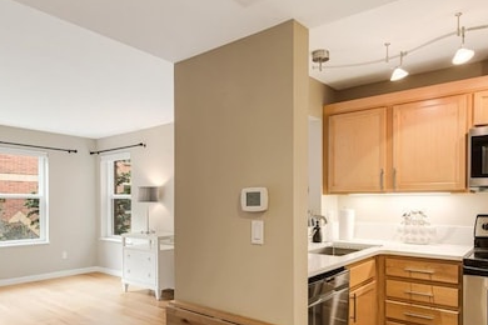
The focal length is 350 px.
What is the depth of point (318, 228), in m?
3.236
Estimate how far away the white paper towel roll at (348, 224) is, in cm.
342.2
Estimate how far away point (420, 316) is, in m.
2.619
